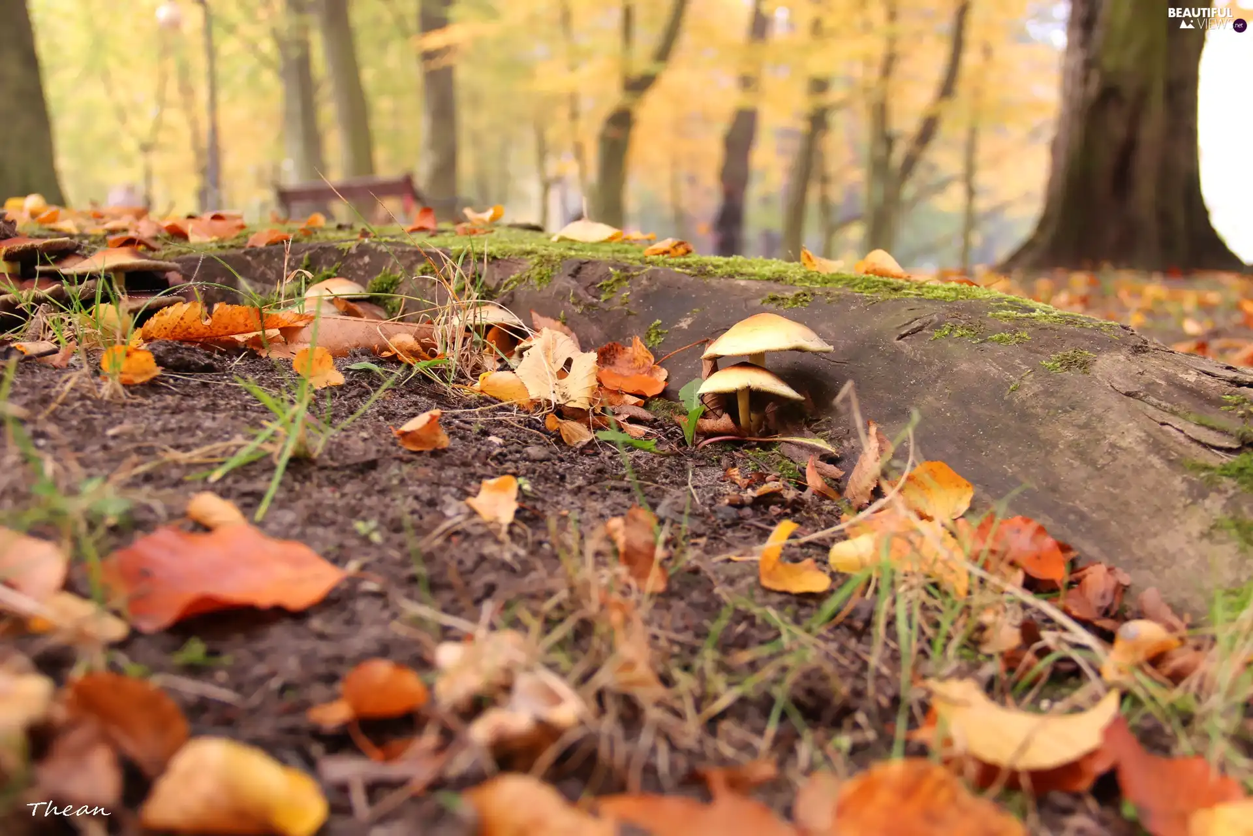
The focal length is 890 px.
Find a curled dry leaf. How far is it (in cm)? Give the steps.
Position in the image: (215, 573)
Endpoints: (107, 578), (342, 571)
Span in pixels = √((342 - 107)² + (578 - 571)²) = 235 px
True span ≈ 5.6 cm
Distance from the camera = focal length × true span / span in pixels = 890 × 5.6 / 235 = 21.2 cm
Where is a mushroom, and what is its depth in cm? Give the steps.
Position in the image: (765, 339)
Endpoints: (709, 343), (821, 337)
Span in pixels = √((821 - 709)² + (343 - 337)²) = 112 px
True span ≈ 4.1 cm
Distance from the camera = focal length × true span / span in pixels = 890 × 4.1 / 112 = 32.6 cm
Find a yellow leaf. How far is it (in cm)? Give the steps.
Position in the image: (1015, 727)
Endpoints: (938, 717), (1100, 740)
Span in pixels = √((1100 - 938)² + (740 - 717)²) = 164 px
True span ≈ 3.9 cm
Distance from the camera = focal length × true span / span in pixels = 890 × 3.9 / 164 = 21.2 cm
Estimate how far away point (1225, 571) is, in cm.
27.4
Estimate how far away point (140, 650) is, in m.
0.199
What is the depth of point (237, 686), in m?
0.198
